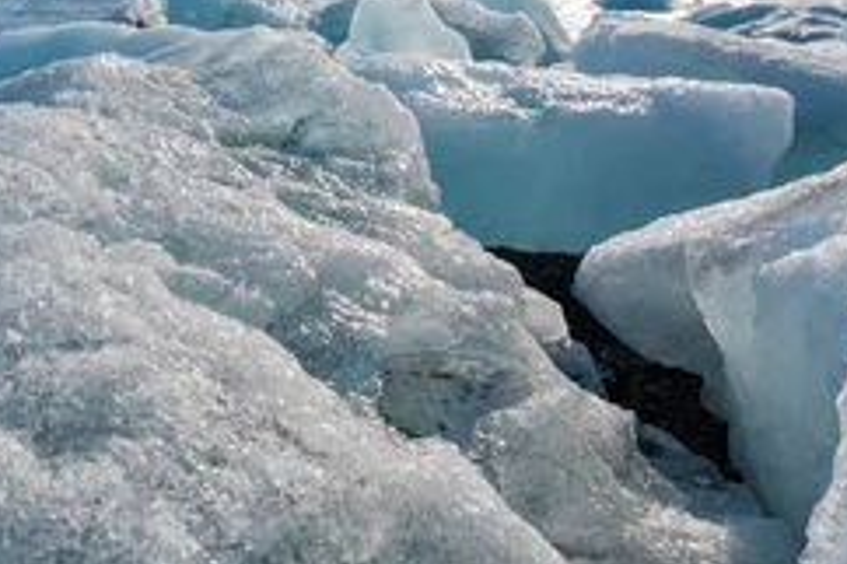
The ice chunk @ (582, 148) appears at a camera distance of 13.7 feet.
The picture puts the surface at (460, 359) at a depth of 7.9 feet.
Comparing the surface at (435, 331) and the surface at (292, 530), the smaller distance from the camera belongs to the surface at (292, 530).
The vector from the surface at (435, 331) to the ice chunk @ (582, 148) has a length of 6.4 feet.
distance from the surface at (502, 173) to the surface at (460, 359) is roughly 6.3 feet
